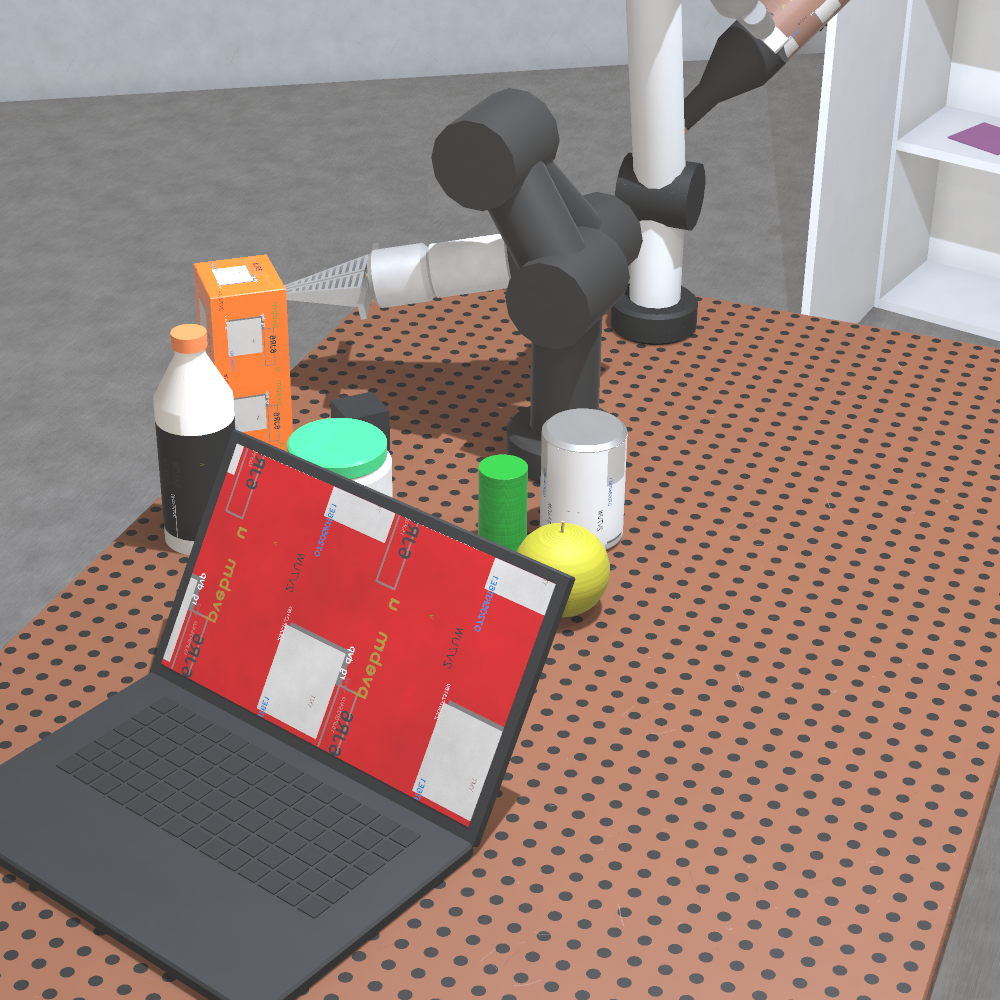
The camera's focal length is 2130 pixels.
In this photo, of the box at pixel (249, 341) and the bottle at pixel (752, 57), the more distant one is the bottle.
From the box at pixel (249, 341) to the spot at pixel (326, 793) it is 0.49 m.
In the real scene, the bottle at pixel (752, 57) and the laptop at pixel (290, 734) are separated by 1.16 m, point to point.
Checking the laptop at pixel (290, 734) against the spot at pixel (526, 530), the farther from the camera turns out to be the spot at pixel (526, 530).
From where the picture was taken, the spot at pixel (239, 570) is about 1.65 m away.
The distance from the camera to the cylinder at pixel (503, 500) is 1.82 m.
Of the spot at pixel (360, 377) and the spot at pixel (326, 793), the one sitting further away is the spot at pixel (360, 377).
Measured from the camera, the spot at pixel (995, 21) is 3.57 m away.
